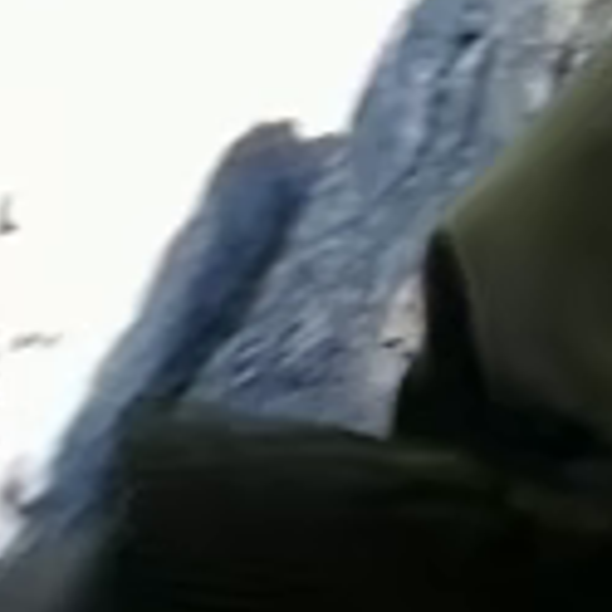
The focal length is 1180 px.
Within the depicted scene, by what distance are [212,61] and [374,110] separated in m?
0.039

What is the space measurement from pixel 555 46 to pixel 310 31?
6.9cm

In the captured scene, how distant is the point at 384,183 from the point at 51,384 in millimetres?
75

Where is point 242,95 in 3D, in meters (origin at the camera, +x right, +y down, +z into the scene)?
(-0.010, -0.035, 0.196)

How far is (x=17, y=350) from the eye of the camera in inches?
7.32

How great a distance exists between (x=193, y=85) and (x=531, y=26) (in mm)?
82

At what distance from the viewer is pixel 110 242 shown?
0.622ft

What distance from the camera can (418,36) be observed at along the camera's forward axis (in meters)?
0.217

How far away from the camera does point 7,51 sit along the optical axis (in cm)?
16.5

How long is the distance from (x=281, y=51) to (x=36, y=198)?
49 millimetres

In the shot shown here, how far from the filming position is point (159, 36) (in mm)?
180

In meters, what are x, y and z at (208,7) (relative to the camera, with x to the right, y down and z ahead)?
(-0.015, -0.046, 0.184)

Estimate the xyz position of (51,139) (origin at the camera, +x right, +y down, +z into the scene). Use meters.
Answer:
(-0.037, -0.024, 0.175)

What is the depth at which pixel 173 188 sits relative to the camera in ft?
0.637

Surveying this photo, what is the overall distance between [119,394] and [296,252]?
0.042m

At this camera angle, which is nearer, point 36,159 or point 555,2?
point 36,159

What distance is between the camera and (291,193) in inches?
8.33

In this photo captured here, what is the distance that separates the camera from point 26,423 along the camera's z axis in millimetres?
193

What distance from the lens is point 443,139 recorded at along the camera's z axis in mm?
233
